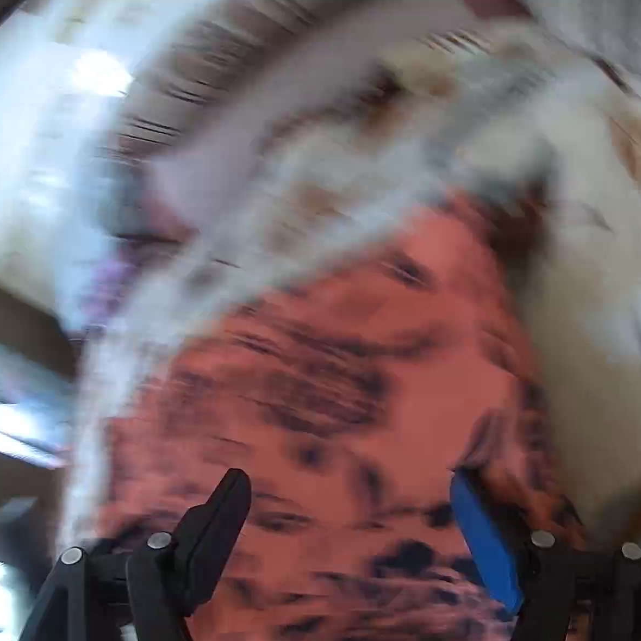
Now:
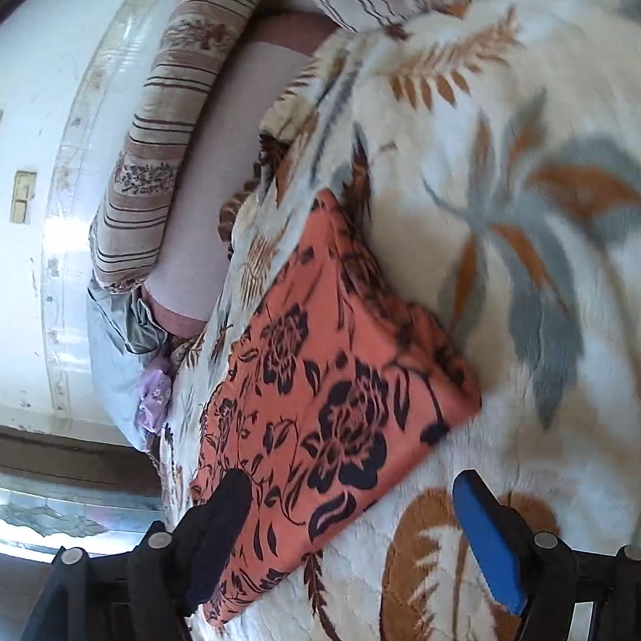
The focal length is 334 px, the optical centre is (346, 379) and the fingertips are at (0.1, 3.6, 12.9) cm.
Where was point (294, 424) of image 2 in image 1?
[310, 527]
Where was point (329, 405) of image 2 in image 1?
[384, 564]
